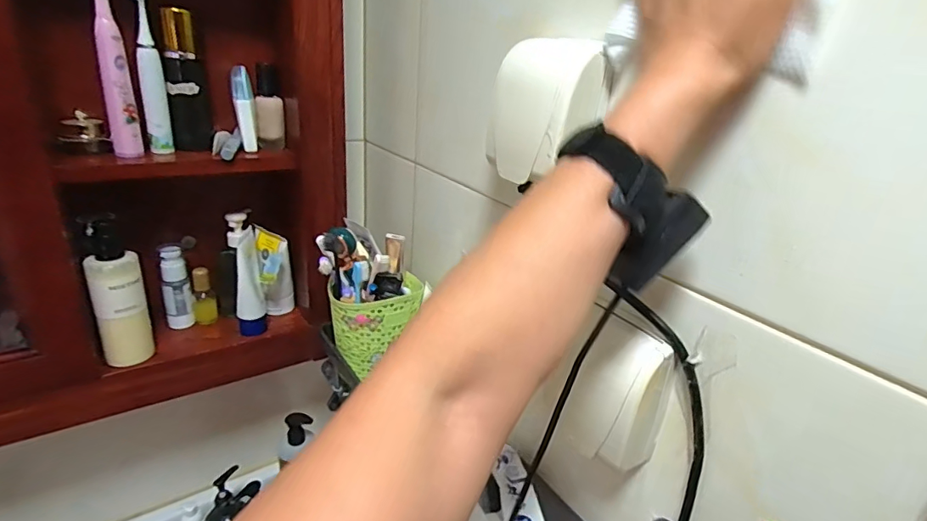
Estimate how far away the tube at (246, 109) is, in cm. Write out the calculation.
Opposite edges: (236, 65), (253, 154)
Real size: about 11.4 cm
Size in pixels = sqrt((253 - 236)^2 + (154 - 65)^2) = 91 px
Focal length: about 490 px
Depth = focal length * real size / size in pixels = 490 * 11.4 / 91 = 61.4 cm
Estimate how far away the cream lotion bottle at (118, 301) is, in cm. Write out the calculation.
Opposite edges: (100, 216), (132, 367)
Real size: about 18.6 cm
Size in pixels = sqrt((132 - 100)^2 + (367 - 216)^2) = 154 px
Depth = focal length * real size / size in pixels = 490 * 18.6 / 154 = 59.2 cm
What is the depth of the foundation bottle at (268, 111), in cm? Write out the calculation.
Opposite edges: (268, 63), (271, 149)
Real size: about 11.3 cm
Size in pixels = sqrt((271 - 268)^2 + (149 - 63)^2) = 86 px
Depth = focal length * real size / size in pixels = 490 * 11.3 / 86 = 64.4 cm
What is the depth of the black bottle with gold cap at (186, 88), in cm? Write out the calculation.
Opposite edges: (176, 7), (195, 152)
Real size: about 17.8 cm
Size in pixels = sqrt((195 - 176)^2 + (152 - 7)^2) = 146 px
Depth = focal length * real size / size in pixels = 490 * 17.8 / 146 = 59.7 cm
